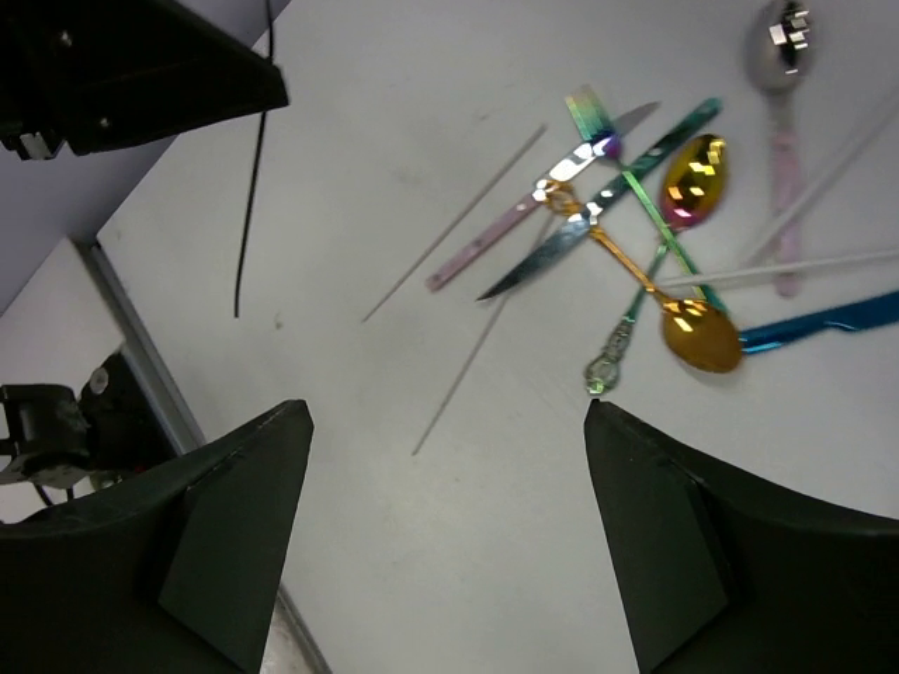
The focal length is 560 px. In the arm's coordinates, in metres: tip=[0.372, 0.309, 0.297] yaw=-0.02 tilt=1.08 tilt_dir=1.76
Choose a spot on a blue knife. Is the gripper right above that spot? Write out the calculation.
Blue knife: at (875, 312)
Going straight down, the gripper lands at: (592, 427)
Gap right in the picture ≈ 0.185 m
Gap up in the picture ≈ 0.072 m
Picture right, in the arm's axes = (cos(yaw), sin(yaw)) = (cos(-0.02), sin(-0.02)) = (1.000, -0.020)
Picture up, in the arm's axes = (-sin(yaw), cos(yaw)) = (0.020, 1.000)
Move = gap right × picture right + gap up × picture up = 0.185 × (1.000, -0.020) + 0.072 × (0.020, 1.000) = (0.186, 0.068) m
New position = tip + move = (0.372, 0.309) + (0.186, 0.068) = (0.558, 0.377) m
Length of the move = √(0.186² + 0.068²) = 0.198 m
Lined up (within 0.02 m)? 0.198 ≥ 0.02, so no
